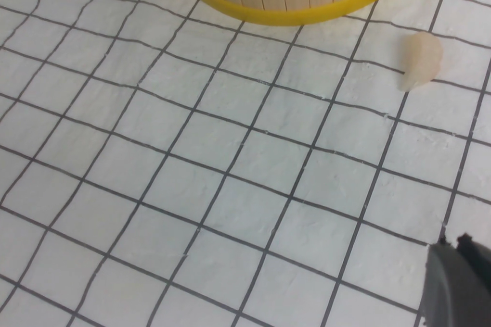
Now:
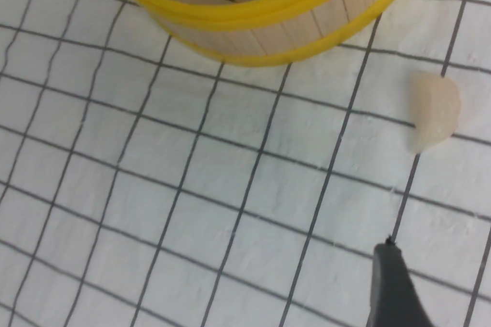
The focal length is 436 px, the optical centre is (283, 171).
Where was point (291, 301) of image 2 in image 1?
[292, 197]
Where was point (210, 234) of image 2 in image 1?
[219, 145]
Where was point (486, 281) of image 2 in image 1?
[463, 181]
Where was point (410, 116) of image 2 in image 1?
[401, 66]
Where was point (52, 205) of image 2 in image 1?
[62, 117]
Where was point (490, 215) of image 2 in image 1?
[465, 135]
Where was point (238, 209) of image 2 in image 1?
[248, 126]
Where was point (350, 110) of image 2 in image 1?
[351, 59]
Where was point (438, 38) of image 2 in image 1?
[423, 17]
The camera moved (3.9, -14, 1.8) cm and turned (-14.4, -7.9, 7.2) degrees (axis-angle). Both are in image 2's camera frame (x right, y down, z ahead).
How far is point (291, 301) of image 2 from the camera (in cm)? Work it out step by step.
Same point in image 1: (292, 197)
Lens distortion: small
Without the rotation = (292, 197) rotated by (14.4, 7.9, -7.2) degrees = (350, 81)
Shift in y = 81 − 301 = -220 px
Pixels from centre = 81 − 171 = -90 px
Depth = (focal length × move down − pixels from centre × move ahead) / shift = (436 × (-14) − (-90) × 1.8) / (-220) = (-6104 − (-162)) / (-220) = -5942 / (-220) = 27.0 cm
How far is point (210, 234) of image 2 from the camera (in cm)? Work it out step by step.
Same point in image 1: (219, 145)
Lens distortion: small
Without the rotation = (219, 145) rotated by (14.4, 7.9, -7.2) degrees = (268, 37)
Shift in y = 37 − 234 = -197 px
Pixels from centre = 37 − 171 = -134 px
Depth = (focal length × move down − pixels from centre × move ahead) / shift = (436 × (-14) − (-134) × 1.8) / (-197) = (-6104 − (-241.2)) / (-197) = -5862.8 / (-197) = 29.8 cm
